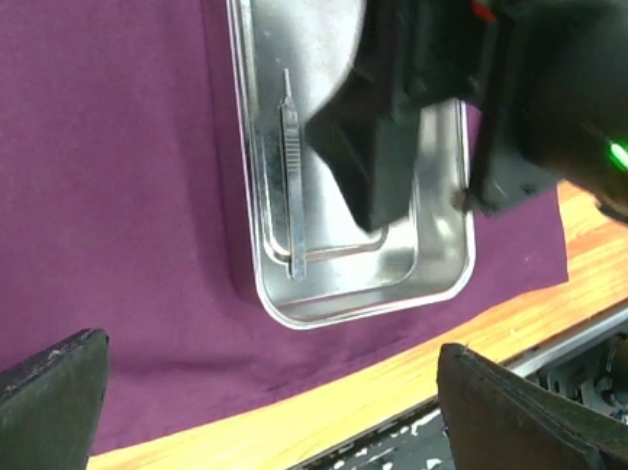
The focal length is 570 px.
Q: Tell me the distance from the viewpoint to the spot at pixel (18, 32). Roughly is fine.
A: 265 millimetres or so.
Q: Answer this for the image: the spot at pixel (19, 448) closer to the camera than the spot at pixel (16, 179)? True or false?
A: true
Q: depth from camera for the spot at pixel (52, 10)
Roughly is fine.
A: It's 275 millimetres away.
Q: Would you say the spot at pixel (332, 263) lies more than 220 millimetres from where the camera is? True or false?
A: true
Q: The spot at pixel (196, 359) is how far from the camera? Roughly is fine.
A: 304 millimetres or so.
